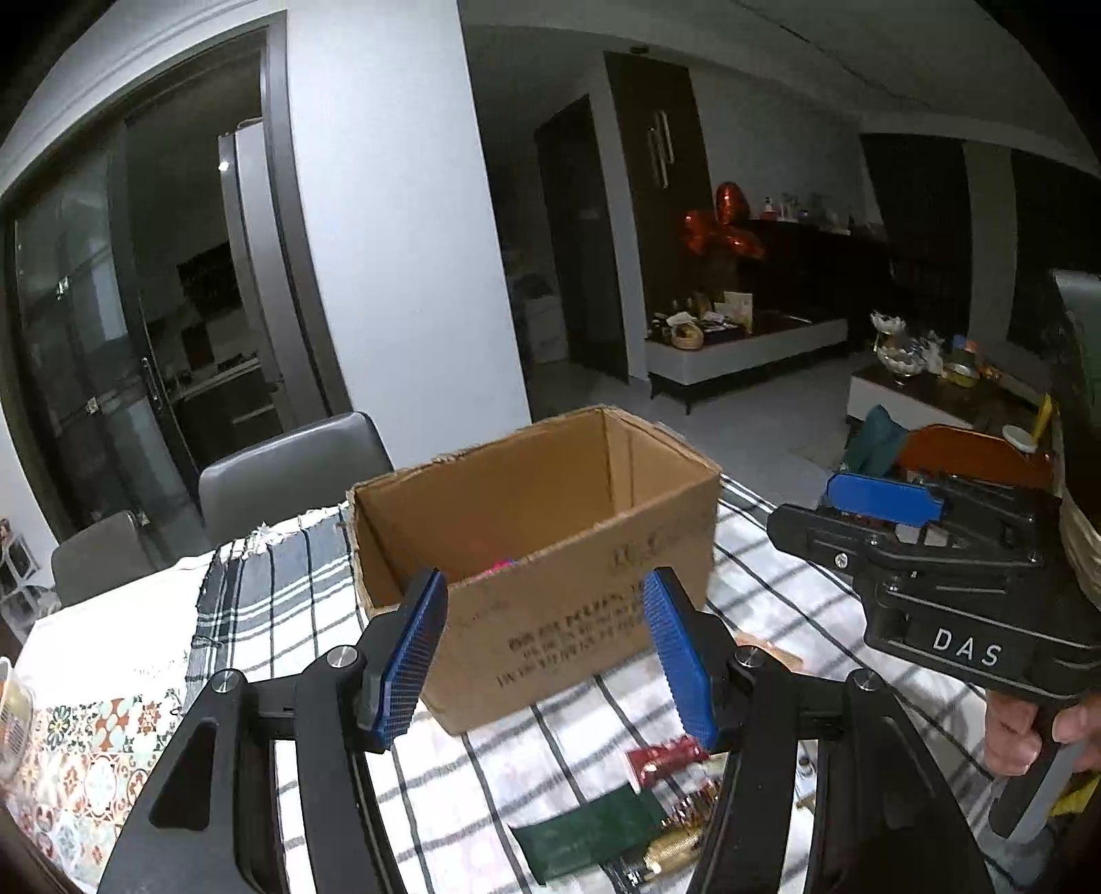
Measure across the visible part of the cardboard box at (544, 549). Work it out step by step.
Actual span ≈ 19.9 cm
Opposite edges: (506, 437), (588, 676)
Apparent span = √((588 - 506)² + (676 - 437)²) = 253 px
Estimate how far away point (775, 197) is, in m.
2.389
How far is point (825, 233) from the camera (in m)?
2.491
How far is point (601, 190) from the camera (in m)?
2.302
